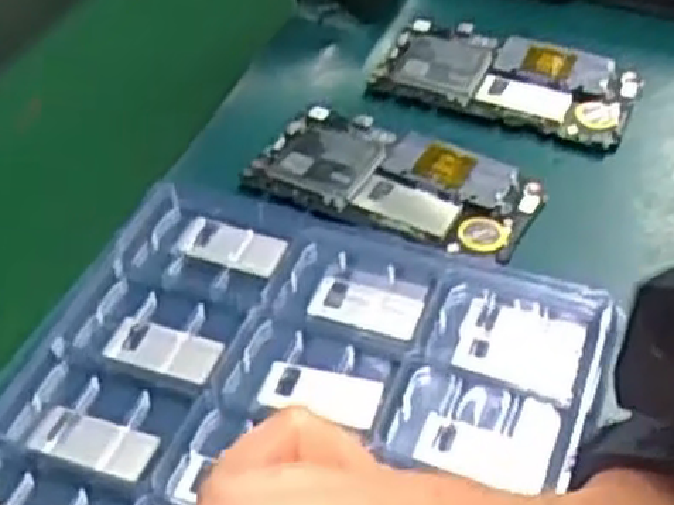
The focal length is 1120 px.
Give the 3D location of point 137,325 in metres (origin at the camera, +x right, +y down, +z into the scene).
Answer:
(-0.078, 0.029, 0.439)

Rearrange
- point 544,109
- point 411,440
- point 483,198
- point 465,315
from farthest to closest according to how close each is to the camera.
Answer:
point 544,109, point 483,198, point 465,315, point 411,440

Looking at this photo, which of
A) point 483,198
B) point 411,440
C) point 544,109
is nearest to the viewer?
point 411,440

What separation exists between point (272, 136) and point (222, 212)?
6.6 cm

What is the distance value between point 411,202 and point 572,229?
86mm

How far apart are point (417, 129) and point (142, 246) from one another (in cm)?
14.6

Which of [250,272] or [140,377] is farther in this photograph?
[250,272]

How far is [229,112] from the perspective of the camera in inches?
21.02

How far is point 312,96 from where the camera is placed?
1.812 ft

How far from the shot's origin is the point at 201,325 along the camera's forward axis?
44.0cm

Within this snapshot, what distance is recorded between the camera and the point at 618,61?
1.889ft

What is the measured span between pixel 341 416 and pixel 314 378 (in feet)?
0.062

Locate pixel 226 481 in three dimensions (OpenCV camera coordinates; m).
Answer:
(-0.020, 0.042, 0.205)

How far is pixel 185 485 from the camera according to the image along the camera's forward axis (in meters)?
0.390

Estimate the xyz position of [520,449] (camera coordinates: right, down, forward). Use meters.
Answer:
(0.066, 0.071, 0.405)

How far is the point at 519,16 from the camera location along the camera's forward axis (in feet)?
1.972

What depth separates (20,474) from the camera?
0.391m

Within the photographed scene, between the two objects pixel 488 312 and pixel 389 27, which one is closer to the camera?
pixel 488 312

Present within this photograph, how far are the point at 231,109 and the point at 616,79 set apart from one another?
19.6 centimetres

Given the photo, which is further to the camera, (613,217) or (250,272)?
(613,217)

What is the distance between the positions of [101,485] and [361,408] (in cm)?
9.8

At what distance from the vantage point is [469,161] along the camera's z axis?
51.3 cm

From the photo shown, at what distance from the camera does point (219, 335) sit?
0.437 metres
